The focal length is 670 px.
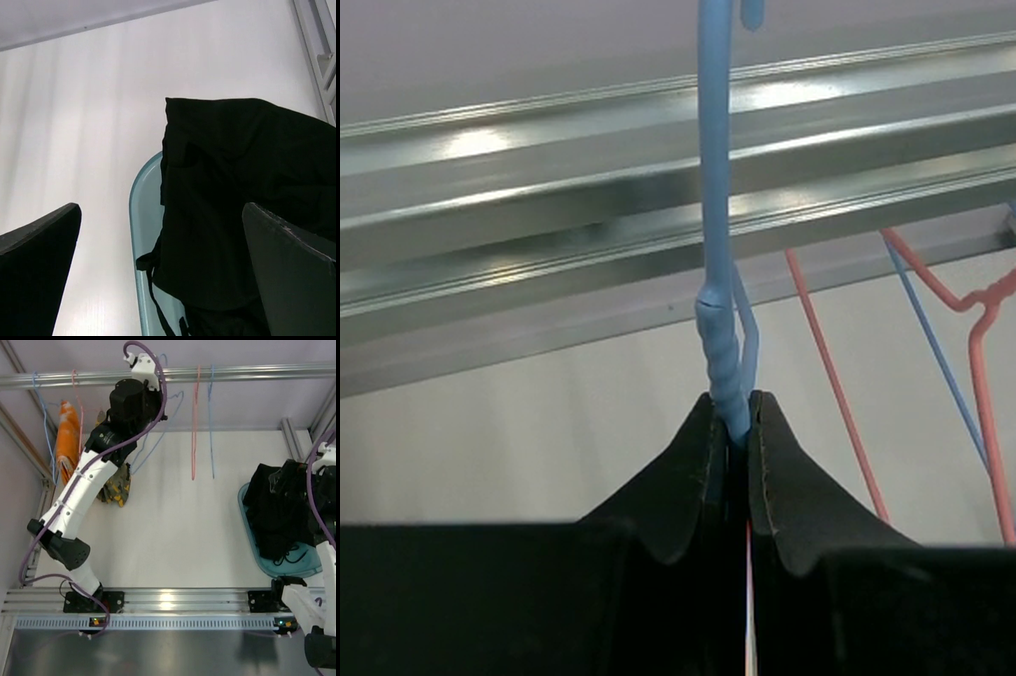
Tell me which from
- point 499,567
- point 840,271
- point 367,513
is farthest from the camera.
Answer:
point 840,271

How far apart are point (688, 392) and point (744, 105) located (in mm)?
539

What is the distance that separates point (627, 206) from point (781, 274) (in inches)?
24.33

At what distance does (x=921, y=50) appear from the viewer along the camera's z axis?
11.6cm

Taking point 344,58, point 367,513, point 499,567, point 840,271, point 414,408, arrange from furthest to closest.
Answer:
point 840,271
point 414,408
point 367,513
point 344,58
point 499,567

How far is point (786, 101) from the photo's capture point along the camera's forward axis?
0.109m

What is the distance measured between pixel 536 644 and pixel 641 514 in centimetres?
5.2

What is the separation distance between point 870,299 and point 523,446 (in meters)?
0.383

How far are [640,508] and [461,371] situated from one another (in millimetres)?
598

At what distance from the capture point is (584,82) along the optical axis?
10.9 cm

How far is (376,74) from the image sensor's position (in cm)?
40.8

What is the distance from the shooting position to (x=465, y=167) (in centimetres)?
10.0

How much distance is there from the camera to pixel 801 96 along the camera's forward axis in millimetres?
110

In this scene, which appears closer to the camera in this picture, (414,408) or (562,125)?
(562,125)

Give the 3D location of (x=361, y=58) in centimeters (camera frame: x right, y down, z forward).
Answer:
(-18.4, -16.3, 39.8)

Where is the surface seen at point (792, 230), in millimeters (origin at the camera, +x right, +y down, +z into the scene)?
(22, -21, 126)

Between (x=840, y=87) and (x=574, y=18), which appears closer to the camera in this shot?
(x=840, y=87)

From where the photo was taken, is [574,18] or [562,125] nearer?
[562,125]

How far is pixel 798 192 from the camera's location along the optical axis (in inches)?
4.84

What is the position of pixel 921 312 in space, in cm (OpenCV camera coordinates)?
(25.3, -2.6, 67.2)

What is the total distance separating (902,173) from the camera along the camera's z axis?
0.417ft

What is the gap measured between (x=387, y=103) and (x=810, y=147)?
0.067 m

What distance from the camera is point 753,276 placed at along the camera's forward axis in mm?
701
